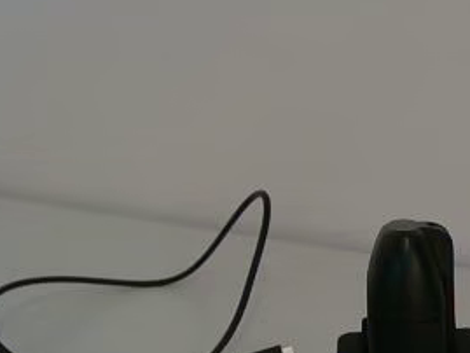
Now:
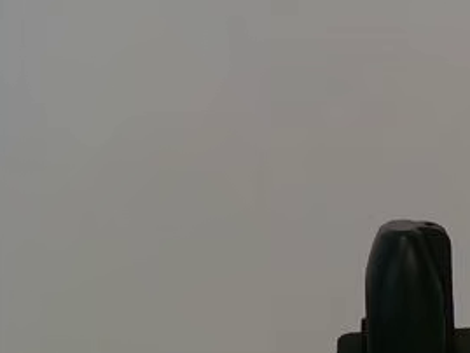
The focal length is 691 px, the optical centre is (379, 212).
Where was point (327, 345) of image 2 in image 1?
[235, 87]
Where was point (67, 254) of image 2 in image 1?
out of view
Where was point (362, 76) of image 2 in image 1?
out of view
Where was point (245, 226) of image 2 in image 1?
out of view
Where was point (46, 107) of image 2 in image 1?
out of view
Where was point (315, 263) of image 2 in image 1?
out of view
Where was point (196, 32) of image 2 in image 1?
out of view
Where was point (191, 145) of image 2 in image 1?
out of view
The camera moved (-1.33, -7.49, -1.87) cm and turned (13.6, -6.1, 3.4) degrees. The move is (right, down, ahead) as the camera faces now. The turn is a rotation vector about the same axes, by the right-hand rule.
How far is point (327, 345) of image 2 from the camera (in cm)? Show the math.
Same point in image 1: (235, 87)
Lens distortion: small
With the camera's turn undone = (235, 87) rotated by (-13.6, 6.1, -3.4) degrees = (310, 259)
Parallax in y = 259 - 345 = -86 px
Pixels from centre = 259 - 212 = 47 px
Depth = (focal length * move down - pixels from centre * move ahead) / parallax = (691 * (-7.49) - 47 * (-1.87)) / (-86) = (-5175.59 - (-87.89)) / (-86) = -5087.7 / (-86) = 59.2 cm
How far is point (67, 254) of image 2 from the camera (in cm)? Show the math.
Same point in image 1: out of view, so can't triangulate
Estimated depth: about 67.9 cm
